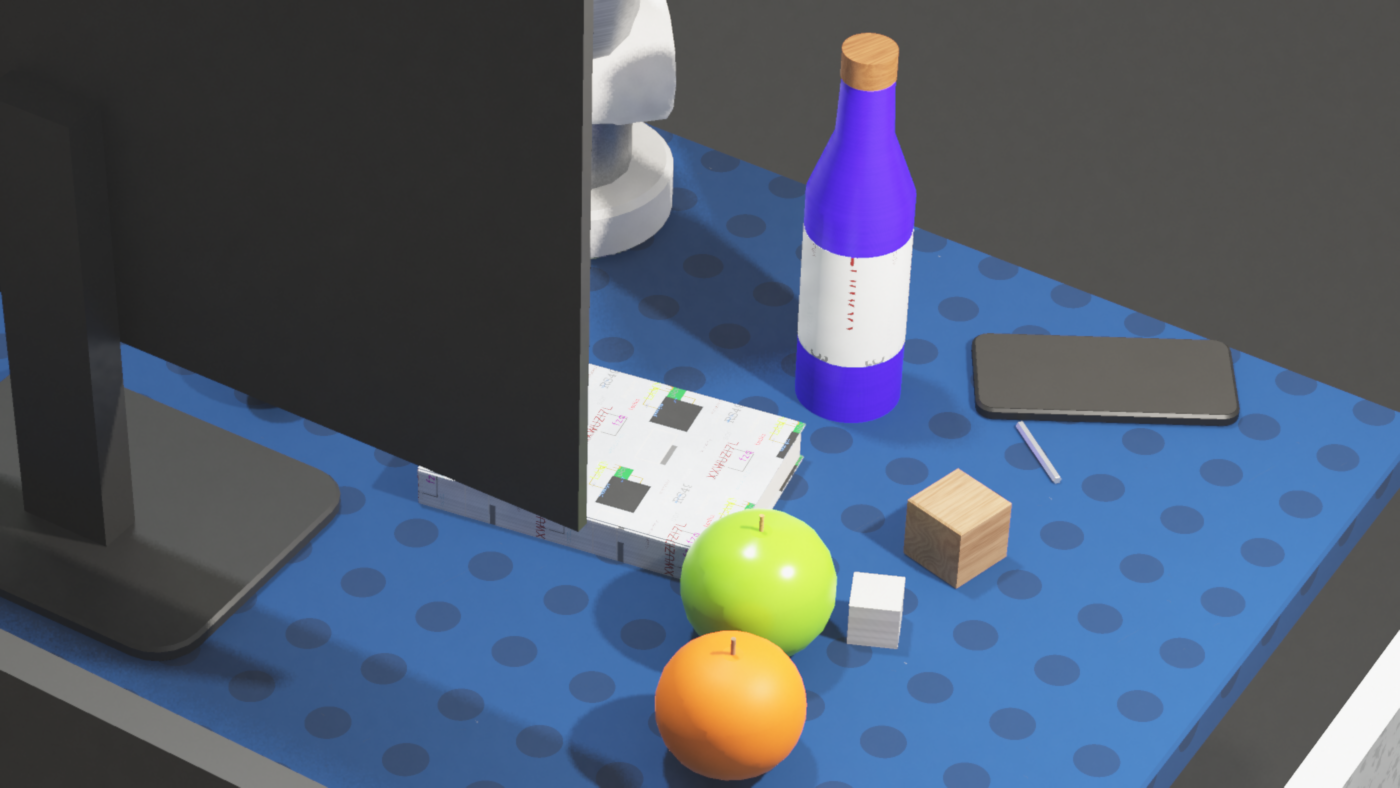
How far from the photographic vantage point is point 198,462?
2.096 meters

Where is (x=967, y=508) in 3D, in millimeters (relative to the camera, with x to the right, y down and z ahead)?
(142, 61, 2039)

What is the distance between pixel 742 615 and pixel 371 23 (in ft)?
1.253

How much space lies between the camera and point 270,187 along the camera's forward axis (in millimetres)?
1858

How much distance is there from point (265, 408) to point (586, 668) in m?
0.278

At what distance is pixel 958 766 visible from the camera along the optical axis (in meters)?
1.942

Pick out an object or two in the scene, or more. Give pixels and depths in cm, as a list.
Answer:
- bottle (857,248): 207.9 cm

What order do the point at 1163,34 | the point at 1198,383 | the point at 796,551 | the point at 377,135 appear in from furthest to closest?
the point at 1163,34 → the point at 1198,383 → the point at 796,551 → the point at 377,135

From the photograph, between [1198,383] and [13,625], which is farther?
[1198,383]

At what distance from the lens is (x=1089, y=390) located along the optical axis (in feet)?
7.122

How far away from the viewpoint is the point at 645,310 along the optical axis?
2231mm

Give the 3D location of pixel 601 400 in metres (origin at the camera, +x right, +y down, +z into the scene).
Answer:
(-0.054, 0.004, 2.126)

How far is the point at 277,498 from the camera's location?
207.5 centimetres

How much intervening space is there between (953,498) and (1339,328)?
1.407m

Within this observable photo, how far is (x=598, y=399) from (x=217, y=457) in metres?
0.212

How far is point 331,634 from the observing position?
2.006 meters

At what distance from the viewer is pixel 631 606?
2029 millimetres

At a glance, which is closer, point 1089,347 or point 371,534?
point 371,534
